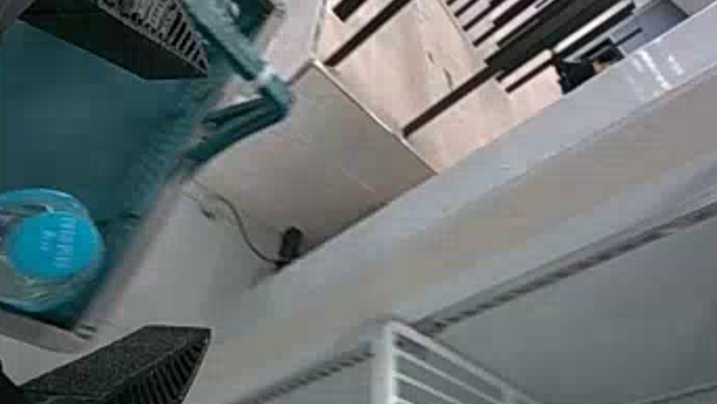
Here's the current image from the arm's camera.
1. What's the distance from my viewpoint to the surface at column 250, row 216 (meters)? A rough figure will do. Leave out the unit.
1.41
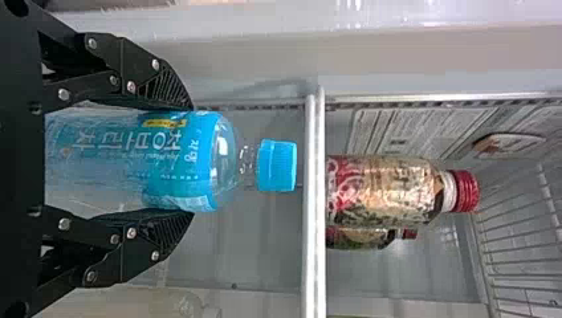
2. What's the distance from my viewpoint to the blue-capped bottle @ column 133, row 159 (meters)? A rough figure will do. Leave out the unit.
0.16
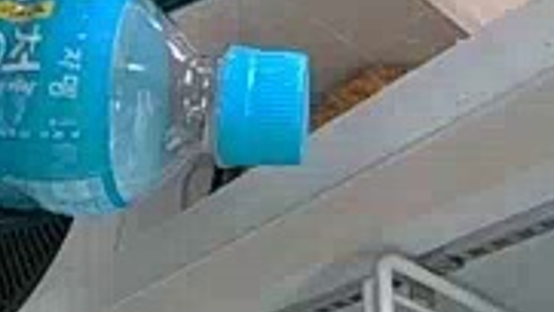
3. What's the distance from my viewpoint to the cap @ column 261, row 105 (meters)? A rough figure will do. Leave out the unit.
0.18
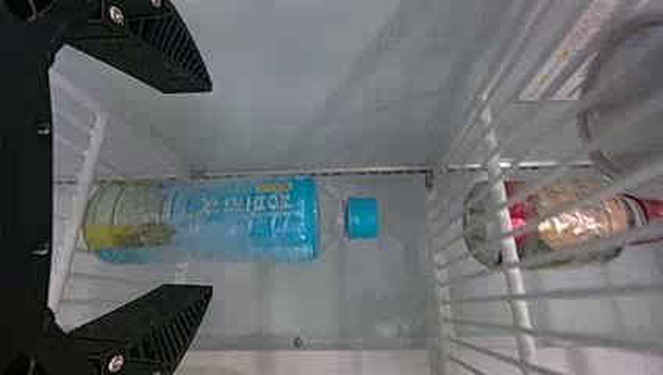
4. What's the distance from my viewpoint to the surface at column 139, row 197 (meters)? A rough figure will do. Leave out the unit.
0.23
